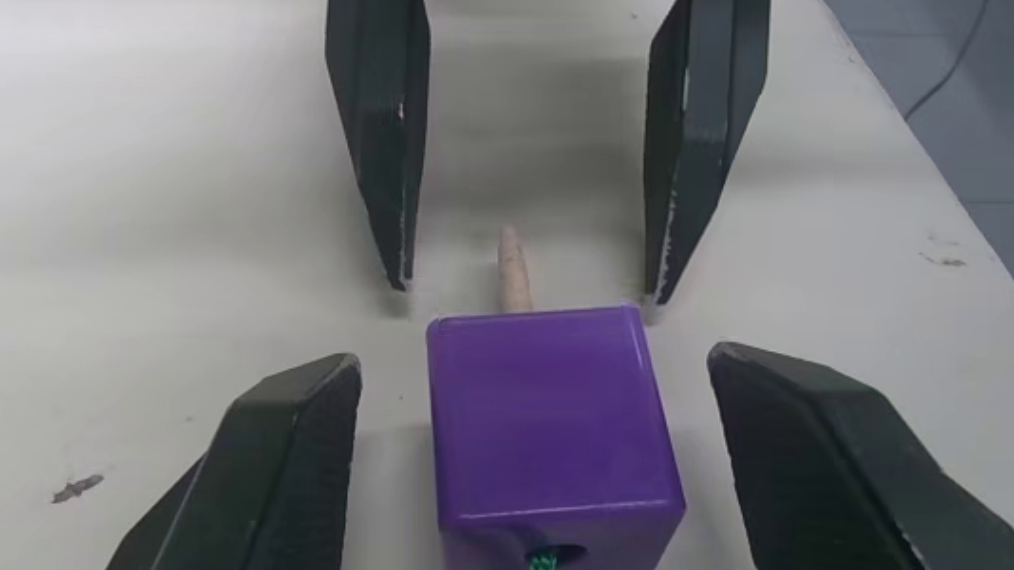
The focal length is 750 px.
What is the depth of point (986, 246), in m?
0.136
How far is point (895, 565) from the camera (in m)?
0.059
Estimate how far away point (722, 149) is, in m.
0.117
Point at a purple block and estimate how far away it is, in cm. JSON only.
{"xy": [547, 411], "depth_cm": 9.0}
